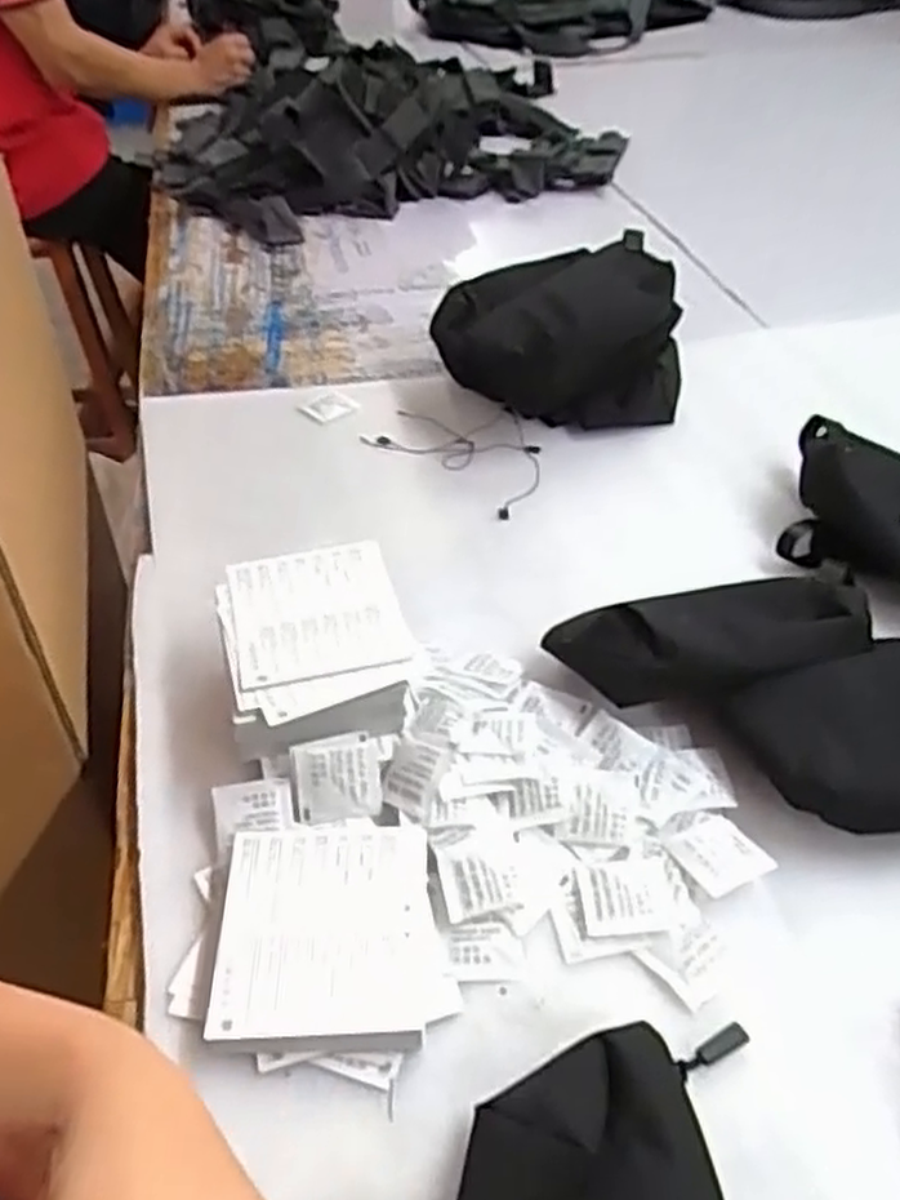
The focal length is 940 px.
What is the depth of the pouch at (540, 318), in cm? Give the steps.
Opposite edges: (430, 321), (680, 321)
True span ≈ 21.8 cm
Span in the image = 680 − 430 = 250 px
Distance from the camera = focal length × true span ÷ span in the image = 940 × 21.8 ÷ 250 = 82.0 cm
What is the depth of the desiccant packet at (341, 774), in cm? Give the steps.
Opposite edges: (292, 779), (381, 779)
True span ≈ 4.6 cm
Span in the image = 381 − 292 = 89 px
Distance from the camera = focal length × true span ÷ span in the image = 940 × 4.6 ÷ 89 = 48.6 cm
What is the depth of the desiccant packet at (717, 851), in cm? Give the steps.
Opposite edges: (684, 818), (750, 884)
True span ≈ 4.6 cm
Span in the image = √((750 − 684)² + (884 − 818)²) = 93 px
Distance from the camera = focal length × true span ÷ span in the image = 940 × 4.6 ÷ 93 = 46.5 cm
